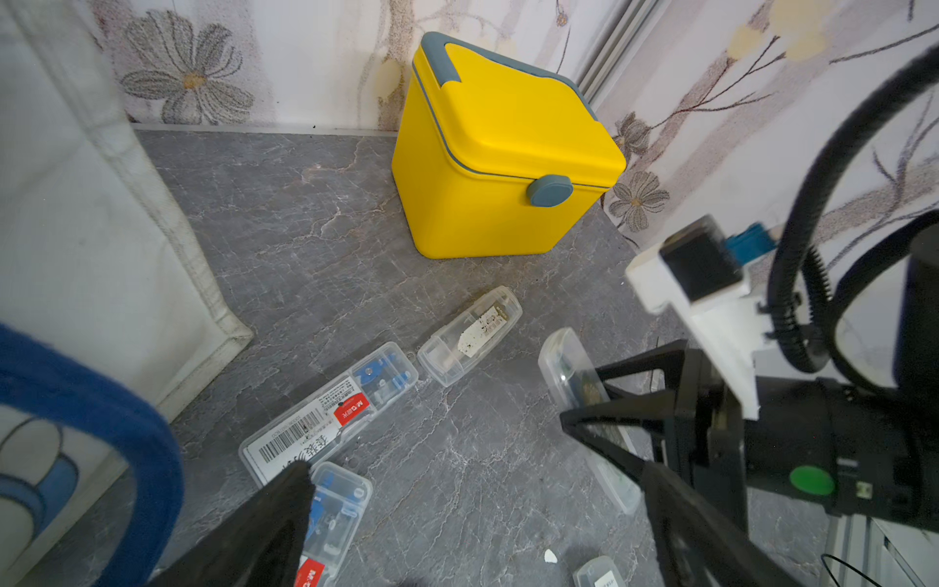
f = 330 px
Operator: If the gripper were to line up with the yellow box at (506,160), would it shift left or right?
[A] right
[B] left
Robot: A
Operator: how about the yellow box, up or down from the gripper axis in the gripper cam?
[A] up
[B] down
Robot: A
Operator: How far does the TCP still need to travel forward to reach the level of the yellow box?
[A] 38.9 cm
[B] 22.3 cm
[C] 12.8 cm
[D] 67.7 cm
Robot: B
